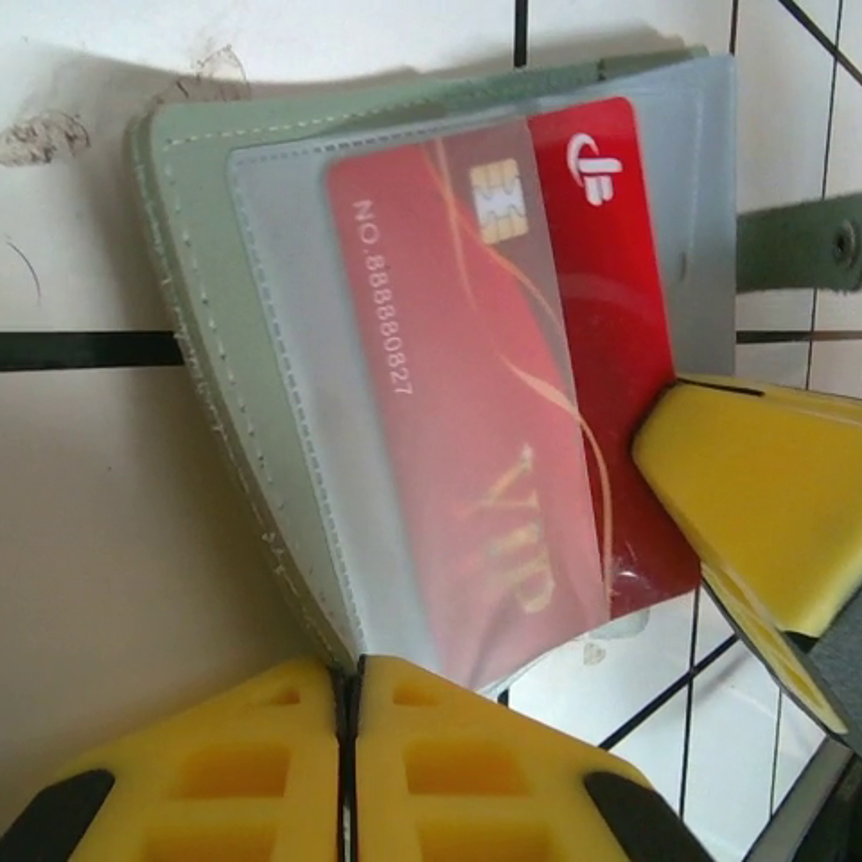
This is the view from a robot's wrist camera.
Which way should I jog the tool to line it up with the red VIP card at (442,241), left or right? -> Right.
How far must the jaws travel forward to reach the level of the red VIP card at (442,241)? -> 0.029 m.
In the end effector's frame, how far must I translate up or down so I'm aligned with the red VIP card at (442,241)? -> 0.053 m up.
